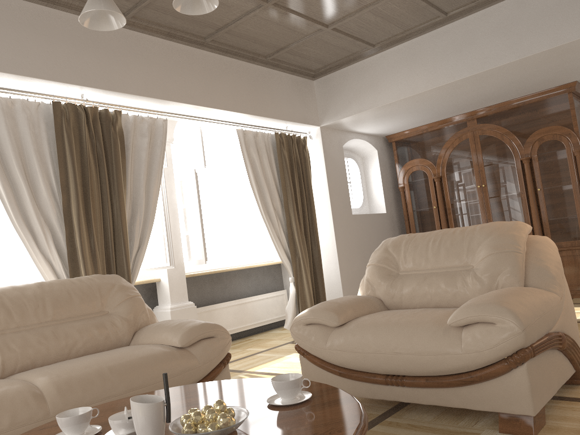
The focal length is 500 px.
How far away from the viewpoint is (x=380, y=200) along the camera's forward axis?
22.2 feet

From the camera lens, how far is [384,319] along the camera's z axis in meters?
2.58

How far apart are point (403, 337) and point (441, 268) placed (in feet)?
2.19

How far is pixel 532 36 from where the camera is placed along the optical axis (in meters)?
4.33

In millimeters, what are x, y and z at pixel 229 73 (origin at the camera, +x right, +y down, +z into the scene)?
(-593, -1399, 4894)

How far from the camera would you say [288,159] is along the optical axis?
5.55 meters

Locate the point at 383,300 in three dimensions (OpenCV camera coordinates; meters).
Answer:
(0.57, 0.51, 3.06)

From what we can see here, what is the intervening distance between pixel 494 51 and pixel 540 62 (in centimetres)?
44

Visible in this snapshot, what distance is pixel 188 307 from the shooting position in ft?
15.5

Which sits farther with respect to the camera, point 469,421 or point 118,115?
point 118,115

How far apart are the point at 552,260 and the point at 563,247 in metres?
3.27

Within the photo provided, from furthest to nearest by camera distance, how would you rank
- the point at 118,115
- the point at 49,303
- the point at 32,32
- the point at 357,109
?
the point at 357,109
the point at 118,115
the point at 32,32
the point at 49,303

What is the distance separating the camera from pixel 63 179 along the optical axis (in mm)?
3642

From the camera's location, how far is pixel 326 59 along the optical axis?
17.9 feet

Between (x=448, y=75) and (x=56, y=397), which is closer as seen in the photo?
(x=56, y=397)

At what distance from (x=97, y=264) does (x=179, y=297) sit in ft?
3.89

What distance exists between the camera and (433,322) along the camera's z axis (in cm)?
238

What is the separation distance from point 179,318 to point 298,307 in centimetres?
132

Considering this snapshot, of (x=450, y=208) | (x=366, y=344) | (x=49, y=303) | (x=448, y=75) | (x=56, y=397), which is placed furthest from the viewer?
(x=450, y=208)

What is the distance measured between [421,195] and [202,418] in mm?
5653

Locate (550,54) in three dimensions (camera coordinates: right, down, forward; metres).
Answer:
(2.28, -1.43, 4.40)

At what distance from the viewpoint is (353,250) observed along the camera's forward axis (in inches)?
237

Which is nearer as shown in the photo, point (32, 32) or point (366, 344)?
point (366, 344)
